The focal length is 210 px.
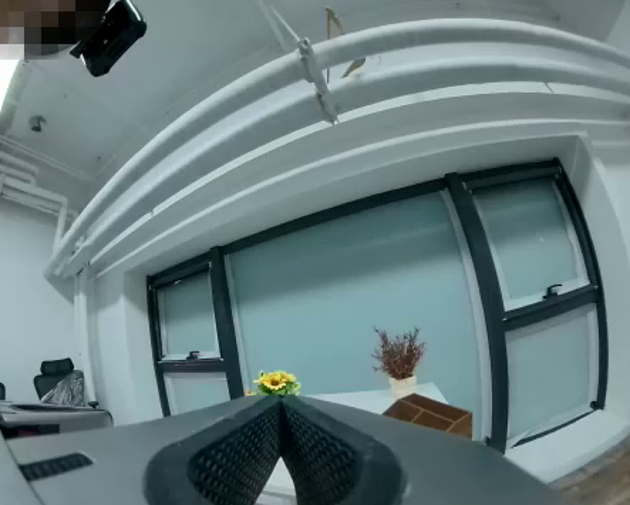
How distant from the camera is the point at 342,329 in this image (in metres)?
1.254

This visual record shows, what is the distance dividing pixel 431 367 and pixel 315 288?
85.7cm

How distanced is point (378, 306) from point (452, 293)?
17.48 inches

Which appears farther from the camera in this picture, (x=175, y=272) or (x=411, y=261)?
(x=175, y=272)

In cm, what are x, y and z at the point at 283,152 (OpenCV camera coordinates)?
(-16.2, -55.8, 116.4)

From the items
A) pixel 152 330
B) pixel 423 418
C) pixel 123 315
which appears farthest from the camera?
pixel 152 330

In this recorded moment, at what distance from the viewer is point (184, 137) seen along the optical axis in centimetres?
82.6

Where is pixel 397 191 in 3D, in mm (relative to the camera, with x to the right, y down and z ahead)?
(516, -388, 1334)

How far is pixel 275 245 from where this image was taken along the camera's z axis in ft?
4.951

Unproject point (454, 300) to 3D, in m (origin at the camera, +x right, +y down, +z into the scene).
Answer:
(0.817, 0.252, 1.140)

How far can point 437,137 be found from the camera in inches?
41.13

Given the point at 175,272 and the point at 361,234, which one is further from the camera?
the point at 175,272

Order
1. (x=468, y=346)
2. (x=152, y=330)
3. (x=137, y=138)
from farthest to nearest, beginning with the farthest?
(x=137, y=138), (x=152, y=330), (x=468, y=346)

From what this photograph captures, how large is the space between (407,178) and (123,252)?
7.667 ft

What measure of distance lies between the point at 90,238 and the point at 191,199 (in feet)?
3.208

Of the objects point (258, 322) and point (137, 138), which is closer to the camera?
point (258, 322)

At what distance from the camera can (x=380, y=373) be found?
1.133 meters

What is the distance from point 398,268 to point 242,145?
1087 mm

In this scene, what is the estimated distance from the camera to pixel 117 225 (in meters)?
1.162

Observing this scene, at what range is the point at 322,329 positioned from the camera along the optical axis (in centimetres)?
128.3

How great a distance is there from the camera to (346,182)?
3.852 ft

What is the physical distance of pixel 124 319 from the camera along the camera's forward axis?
4.471 ft

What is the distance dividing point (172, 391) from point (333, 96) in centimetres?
246.2
